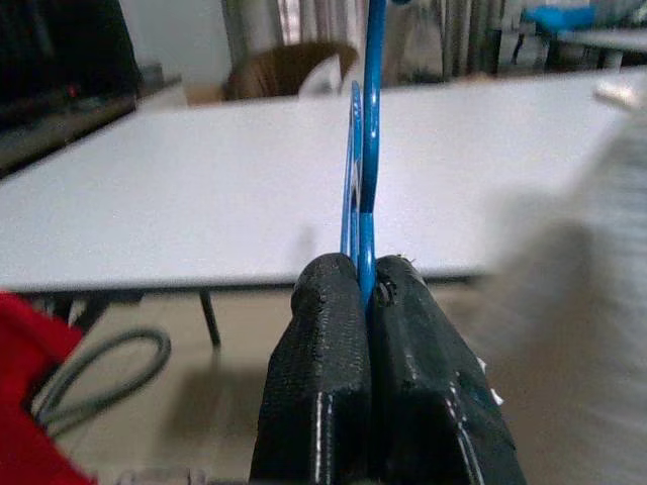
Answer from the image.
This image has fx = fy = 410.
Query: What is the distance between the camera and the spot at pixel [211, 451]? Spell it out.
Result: eighty-eight centimetres
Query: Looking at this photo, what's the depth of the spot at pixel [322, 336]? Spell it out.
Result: six centimetres
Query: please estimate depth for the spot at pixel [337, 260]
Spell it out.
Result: eight centimetres
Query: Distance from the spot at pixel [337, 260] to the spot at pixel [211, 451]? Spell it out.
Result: ninety-four centimetres
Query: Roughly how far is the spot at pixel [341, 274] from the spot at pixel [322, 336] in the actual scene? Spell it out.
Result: two centimetres
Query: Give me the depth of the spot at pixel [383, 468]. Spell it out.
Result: six centimetres
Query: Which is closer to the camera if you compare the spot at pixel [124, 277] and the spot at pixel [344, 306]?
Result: the spot at pixel [344, 306]
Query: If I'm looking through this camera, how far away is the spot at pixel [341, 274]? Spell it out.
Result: eight centimetres
